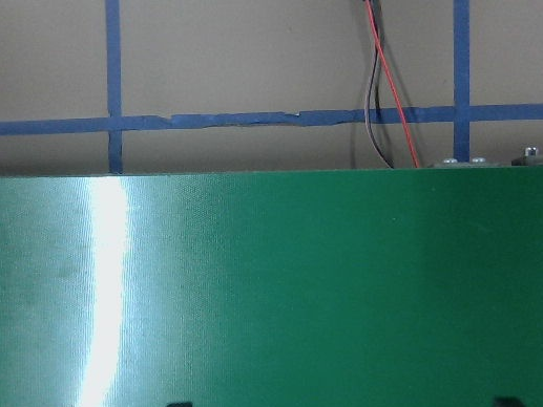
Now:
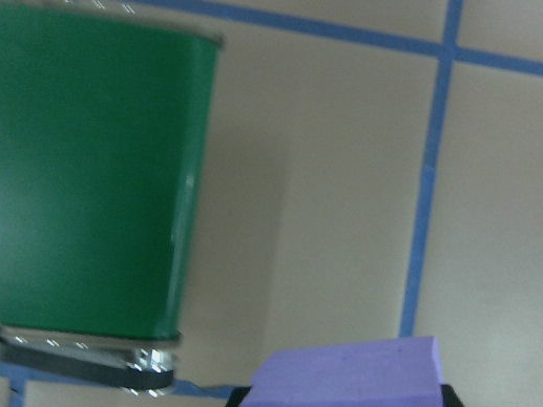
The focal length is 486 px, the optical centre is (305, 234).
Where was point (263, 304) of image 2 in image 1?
out of view
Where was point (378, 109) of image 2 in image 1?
out of view
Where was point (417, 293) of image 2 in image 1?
out of view
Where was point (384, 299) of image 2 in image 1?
out of view
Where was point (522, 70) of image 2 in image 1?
out of view
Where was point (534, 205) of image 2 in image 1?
out of view
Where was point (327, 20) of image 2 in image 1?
out of view
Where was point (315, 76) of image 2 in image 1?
out of view
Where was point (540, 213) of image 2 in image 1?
out of view
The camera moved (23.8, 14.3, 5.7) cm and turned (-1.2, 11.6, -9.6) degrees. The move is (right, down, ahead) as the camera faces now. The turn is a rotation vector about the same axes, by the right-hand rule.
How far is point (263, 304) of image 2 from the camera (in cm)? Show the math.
In image 1: out of view, so can't triangulate
Depth by eye ≈ 31.2 cm
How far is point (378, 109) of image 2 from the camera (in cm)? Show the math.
In image 1: out of view, so can't triangulate
Depth by eye ≈ 31.6 cm
